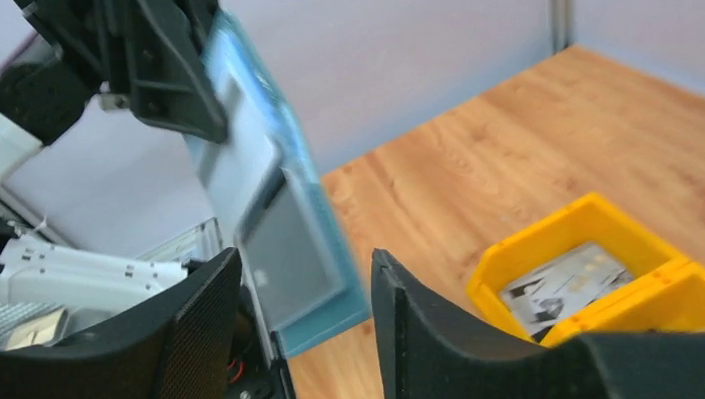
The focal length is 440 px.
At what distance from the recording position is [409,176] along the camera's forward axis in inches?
29.58

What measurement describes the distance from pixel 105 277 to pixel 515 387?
0.52 metres

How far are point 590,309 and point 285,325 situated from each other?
1.105 feet

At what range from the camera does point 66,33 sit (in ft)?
0.97

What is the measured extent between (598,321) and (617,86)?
1.608ft

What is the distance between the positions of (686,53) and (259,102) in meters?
0.74

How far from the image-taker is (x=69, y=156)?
0.68 meters

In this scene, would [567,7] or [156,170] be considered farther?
[567,7]

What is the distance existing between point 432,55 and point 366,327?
1.676 feet

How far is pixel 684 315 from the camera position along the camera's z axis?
0.45 metres

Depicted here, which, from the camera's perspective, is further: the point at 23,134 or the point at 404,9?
the point at 404,9

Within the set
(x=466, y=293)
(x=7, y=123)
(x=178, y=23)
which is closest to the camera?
(x=178, y=23)

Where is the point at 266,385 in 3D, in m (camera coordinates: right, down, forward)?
(-0.111, 0.239, 0.551)

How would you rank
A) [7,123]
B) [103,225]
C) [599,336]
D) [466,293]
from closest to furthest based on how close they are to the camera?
1. [599,336]
2. [7,123]
3. [466,293]
4. [103,225]

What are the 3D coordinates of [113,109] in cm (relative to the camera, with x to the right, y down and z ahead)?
(-14.7, -5.5, 25.8)

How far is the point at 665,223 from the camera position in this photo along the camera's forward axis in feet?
1.79

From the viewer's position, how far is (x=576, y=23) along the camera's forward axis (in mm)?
841

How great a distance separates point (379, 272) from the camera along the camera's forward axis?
0.407ft

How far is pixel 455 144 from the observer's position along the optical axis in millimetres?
771

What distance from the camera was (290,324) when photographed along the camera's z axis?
0.21m

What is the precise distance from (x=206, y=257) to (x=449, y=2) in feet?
2.03

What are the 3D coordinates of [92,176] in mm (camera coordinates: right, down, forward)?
(-448, -39, 718)
